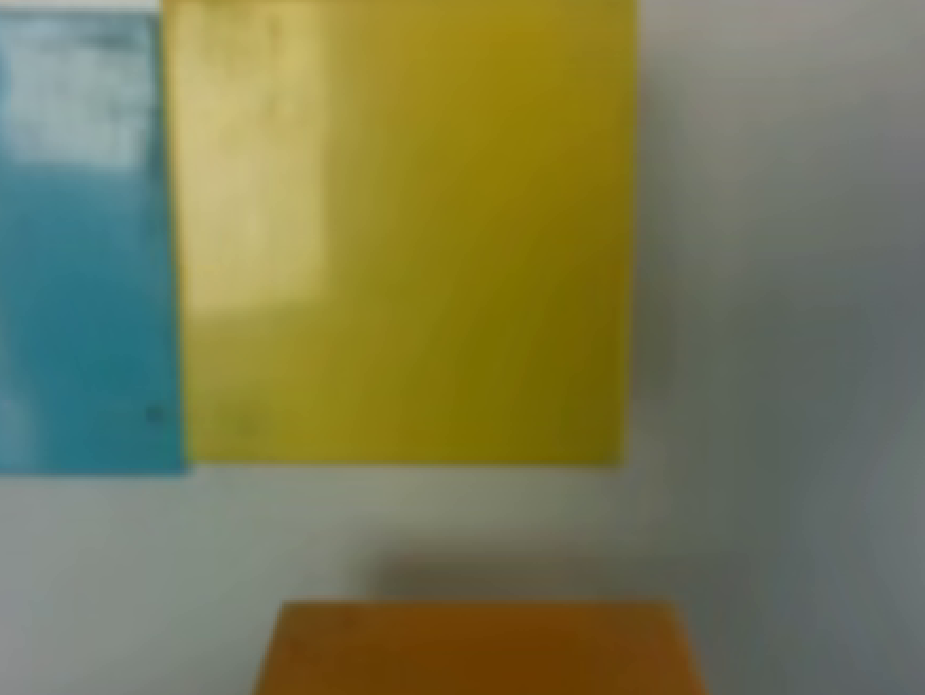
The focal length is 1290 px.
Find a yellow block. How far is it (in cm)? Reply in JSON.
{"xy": [405, 164], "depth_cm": 12.0}
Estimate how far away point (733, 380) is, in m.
0.155
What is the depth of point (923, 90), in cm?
14.7
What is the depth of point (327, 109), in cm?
11.8
